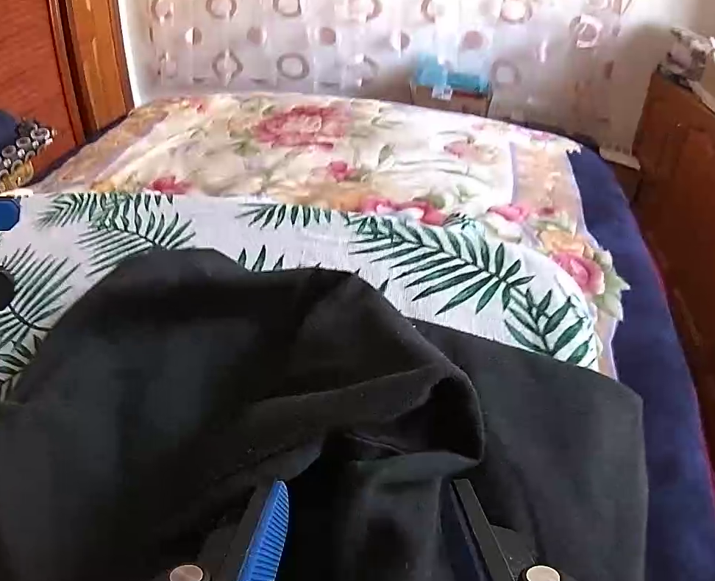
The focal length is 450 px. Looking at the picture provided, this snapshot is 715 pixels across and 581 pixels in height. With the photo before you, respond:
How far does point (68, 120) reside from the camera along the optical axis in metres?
1.072

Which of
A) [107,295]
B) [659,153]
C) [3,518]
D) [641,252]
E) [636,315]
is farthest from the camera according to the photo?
[659,153]

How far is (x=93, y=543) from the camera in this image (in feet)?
0.339

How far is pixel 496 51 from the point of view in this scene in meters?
1.638

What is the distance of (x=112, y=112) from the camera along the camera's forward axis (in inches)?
74.27

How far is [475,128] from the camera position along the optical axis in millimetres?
1142

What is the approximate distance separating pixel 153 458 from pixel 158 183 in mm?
859

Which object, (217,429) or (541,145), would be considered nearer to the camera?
(217,429)

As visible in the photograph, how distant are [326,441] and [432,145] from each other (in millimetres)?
1000

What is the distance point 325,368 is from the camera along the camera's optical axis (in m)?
0.145

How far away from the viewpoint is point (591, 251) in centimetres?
71.5

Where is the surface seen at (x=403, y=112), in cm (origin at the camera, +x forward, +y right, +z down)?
(118.7, 12.1, -49.1)

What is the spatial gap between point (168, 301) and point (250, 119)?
1.093 metres

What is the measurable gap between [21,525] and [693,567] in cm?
49.0

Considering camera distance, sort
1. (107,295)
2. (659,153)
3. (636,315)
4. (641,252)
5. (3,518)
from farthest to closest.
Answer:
(659,153) > (641,252) > (636,315) > (107,295) > (3,518)

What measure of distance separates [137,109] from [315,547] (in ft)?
4.632

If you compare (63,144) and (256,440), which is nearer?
(256,440)

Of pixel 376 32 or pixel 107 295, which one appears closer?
pixel 107 295

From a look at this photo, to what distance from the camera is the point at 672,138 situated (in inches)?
54.25

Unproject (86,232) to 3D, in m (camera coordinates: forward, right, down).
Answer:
(0.231, -0.155, -0.040)

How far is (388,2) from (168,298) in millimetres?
1867

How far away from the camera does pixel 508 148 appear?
1.051m

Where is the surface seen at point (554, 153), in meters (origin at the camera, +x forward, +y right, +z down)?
(1.070, 0.495, -0.371)
